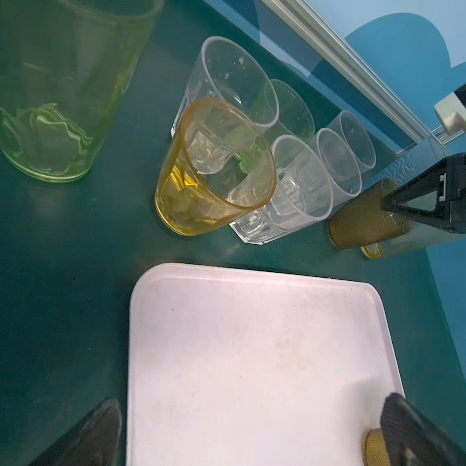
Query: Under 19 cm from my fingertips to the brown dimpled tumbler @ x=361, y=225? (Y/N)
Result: N.
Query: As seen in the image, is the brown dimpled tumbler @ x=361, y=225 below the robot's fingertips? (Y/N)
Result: N.
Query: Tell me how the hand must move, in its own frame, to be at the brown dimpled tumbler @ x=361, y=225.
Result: 15.0 cm to the right, then 4.7 cm down, then 26.8 cm forward.
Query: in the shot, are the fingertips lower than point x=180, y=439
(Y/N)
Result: N.
